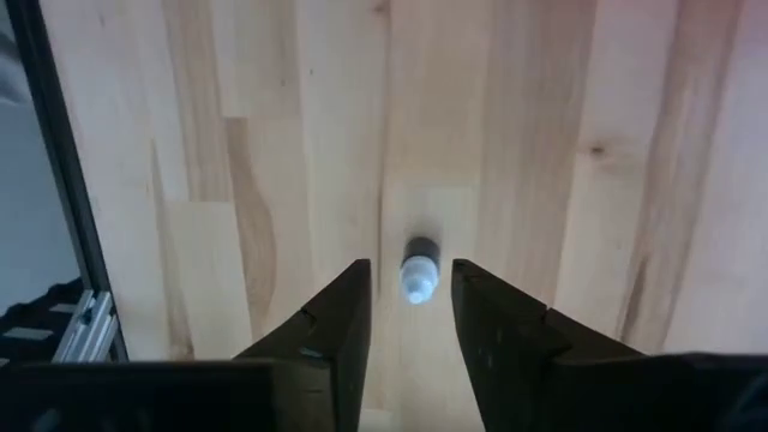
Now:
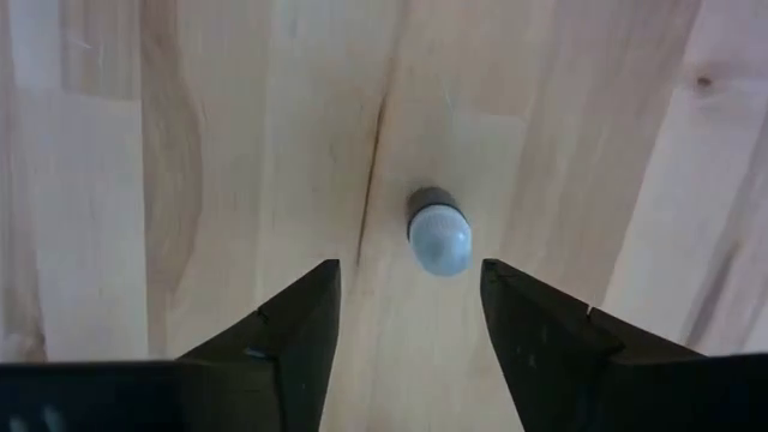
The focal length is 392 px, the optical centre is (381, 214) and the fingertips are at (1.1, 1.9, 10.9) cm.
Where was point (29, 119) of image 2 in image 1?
[173, 218]
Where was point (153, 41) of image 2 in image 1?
[236, 166]
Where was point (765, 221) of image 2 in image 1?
[663, 240]
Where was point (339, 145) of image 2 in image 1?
[355, 215]
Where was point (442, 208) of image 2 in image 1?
[419, 259]
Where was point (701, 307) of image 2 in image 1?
[629, 304]
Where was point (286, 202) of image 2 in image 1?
[328, 257]
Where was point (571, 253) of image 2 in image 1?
[523, 275]
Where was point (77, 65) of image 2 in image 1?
[196, 184]
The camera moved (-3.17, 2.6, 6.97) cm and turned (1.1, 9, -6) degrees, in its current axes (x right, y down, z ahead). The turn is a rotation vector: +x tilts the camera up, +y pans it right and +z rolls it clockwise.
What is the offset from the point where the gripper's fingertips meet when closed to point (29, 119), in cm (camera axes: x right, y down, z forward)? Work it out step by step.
Match in image 1: (173, 218)
Lens distortion: small
Without the rotation = (173, 218) rotated by (-1.1, -9, 6) degrees = (87, 199)
Shift in y = 199 - 119 = 80 px
Pixels from centre = 199 - 214 = -15 px
Depth = (focal length · move down - pixels from centre · move ahead) / shift = (392 · 2.6 - (-15) · 6.97) / 80 = (1019.2 - (-104.55)) / 80 = 1123.75 / 80 = 14.0 cm
Right of the camera ≈ -12.8 cm
Down from the camera ≈ -3.4 cm
From the fingertips = (right, down, depth) - fingertips = (-12.8, -3.4, 14.0) - (1.1, 1.9, 10.9) = (-13.9, -5.3, 3.1) cm
Would the fingertips close on that exact spot? no
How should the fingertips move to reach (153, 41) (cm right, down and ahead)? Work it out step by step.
Match in image 1: (236, 166)
Lens distortion: small
Without the rotation = (236, 166) rotated by (-1.1, -9, 6) degrees = (168, 151)
Shift in y = 151 - 41 = 110 px
Pixels from centre = 151 - 214 = -63 px
Depth = (focal length · move down - pixels from centre · move ahead) / shift = (392 · 2.6 - (-63) · 6.97) / 110 = (1019.2 - (-439.11)) / 110 = 1458.31 / 110 = 13.3 cm
Right of the camera ≈ -7.9 cm
Down from the camera ≈ -6.0 cm
From the fingertips = (right, down, depth) - fingertips = (-7.9, -6.0, 13.3) - (1.1, 1.9, 10.9) = (-9.0, -7.9, 2.4) cm
Would the fingertips close on that exact spot? no
